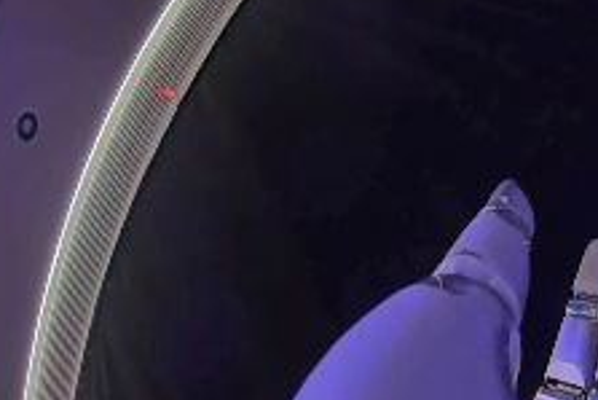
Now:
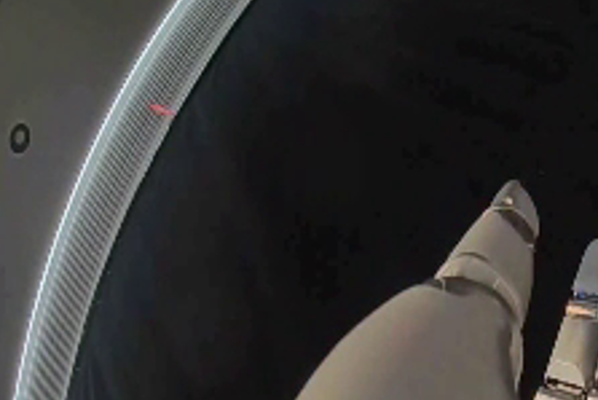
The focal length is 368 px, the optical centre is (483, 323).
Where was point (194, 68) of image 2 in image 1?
[198, 50]
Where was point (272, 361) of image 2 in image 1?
[283, 333]
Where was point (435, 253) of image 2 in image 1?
[445, 223]
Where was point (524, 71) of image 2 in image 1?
[529, 45]
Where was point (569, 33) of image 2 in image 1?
[574, 8]
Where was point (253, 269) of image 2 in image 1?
[263, 244]
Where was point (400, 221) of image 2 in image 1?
[410, 193]
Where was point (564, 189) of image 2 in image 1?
[570, 159]
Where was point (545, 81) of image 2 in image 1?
[551, 55]
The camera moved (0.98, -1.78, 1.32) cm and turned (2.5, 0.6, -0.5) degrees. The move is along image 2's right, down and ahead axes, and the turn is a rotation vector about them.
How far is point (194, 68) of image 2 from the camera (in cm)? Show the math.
Same point in image 1: (198, 50)
Lens distortion: too large to triangulate
Depth by eye: about 89.7 cm
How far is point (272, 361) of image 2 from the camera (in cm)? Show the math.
Same point in image 1: (283, 333)
Lens distortion: too large to triangulate
Depth by eye: about 64.7 cm
